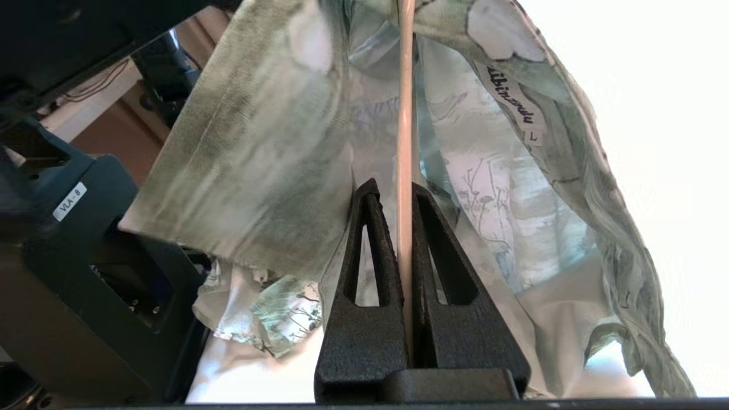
Please determine whether the spot at pixel (257, 312) is closer to the camera than the spot at pixel (44, 302). True or false? Answer: false
how far is the spot at pixel (44, 302) from the spot at pixel (93, 289) in real life
In cm, please. Digits only. Answer: 3.8
how far is the spot at pixel (253, 365) from the spot at pixel (690, 229) in real life
In cm, please. Digits only. Answer: 43.2
I'd like the distance from the camera to the spot at pixel (690, 229). In cm, please. Digits only. Answer: 29.5
